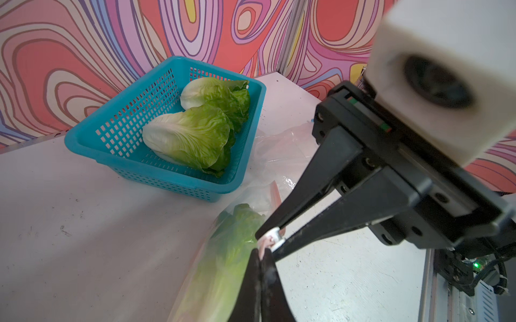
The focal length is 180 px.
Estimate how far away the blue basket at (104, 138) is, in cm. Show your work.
Actual size ≈ 26.2 cm
Opposite edges: (105, 104), (252, 144)
Size in pixels = √((252 - 105)² + (144 - 104)²) = 152 px
Distance = focal length · actual size / size in pixels = 180 · 26.2 / 152 = 31.0 cm
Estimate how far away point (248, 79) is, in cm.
48.9
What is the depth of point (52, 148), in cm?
35.2
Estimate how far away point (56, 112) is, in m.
0.377
